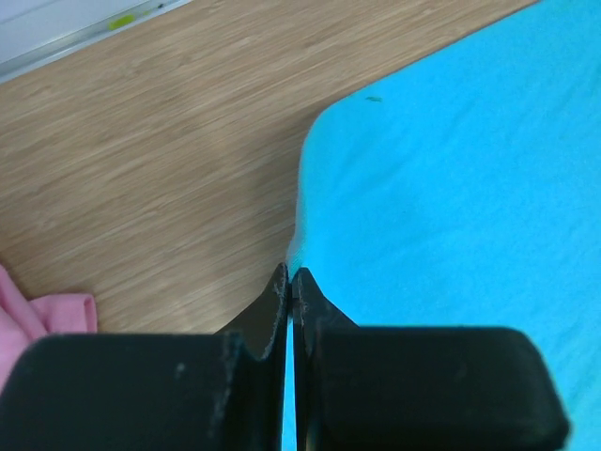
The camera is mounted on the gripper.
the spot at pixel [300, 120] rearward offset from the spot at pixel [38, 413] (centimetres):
21.8
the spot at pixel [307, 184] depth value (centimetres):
24.8
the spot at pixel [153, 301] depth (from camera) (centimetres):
24.7
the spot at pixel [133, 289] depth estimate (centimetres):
24.5
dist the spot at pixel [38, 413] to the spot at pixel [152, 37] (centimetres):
25.3
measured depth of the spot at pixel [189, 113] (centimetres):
23.8
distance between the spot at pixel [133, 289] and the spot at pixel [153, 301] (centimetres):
1.5
